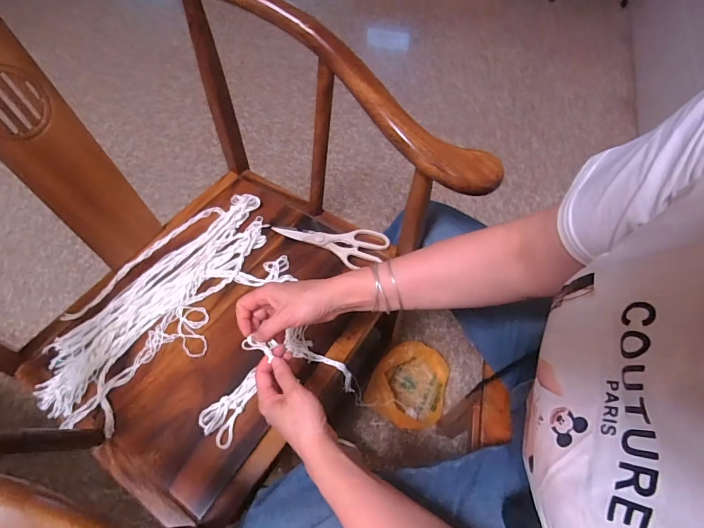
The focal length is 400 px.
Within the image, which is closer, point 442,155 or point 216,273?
point 442,155

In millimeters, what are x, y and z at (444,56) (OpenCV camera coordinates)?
(396, -901, 1745)

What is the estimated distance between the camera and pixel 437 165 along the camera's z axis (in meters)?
0.489

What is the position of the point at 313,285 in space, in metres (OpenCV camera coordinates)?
(-0.045, 0.025, 0.456)

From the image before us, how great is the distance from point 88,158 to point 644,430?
690 millimetres

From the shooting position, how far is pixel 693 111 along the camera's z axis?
0.822ft

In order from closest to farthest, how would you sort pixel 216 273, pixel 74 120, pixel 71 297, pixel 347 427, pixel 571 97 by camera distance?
pixel 74 120, pixel 216 273, pixel 347 427, pixel 71 297, pixel 571 97

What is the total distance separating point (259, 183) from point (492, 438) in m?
0.603

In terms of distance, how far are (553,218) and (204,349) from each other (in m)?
0.498

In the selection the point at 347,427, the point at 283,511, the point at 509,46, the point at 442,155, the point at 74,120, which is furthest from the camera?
the point at 509,46

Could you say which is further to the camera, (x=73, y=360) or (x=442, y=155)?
(x=73, y=360)

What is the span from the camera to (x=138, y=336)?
60.7 centimetres

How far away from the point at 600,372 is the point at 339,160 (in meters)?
1.295

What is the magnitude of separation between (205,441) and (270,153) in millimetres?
1151

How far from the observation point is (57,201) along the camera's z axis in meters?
0.567

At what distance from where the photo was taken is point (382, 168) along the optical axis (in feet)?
4.590

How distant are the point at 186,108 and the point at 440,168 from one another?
1.505m

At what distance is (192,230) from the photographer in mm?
718

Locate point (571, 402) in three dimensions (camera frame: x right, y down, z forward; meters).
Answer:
(0.139, 0.088, 0.260)

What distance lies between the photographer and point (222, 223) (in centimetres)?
72.4

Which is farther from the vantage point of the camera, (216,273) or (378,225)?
(378,225)

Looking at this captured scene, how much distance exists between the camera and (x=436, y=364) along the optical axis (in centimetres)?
101.9

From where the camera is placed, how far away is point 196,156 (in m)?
1.482
